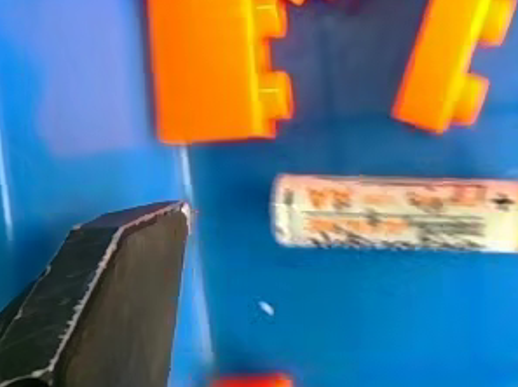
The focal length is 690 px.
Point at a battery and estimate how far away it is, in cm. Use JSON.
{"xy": [318, 211], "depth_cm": 12.4}
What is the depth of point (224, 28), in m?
0.12
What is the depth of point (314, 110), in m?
0.14
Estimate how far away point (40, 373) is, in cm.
5.9
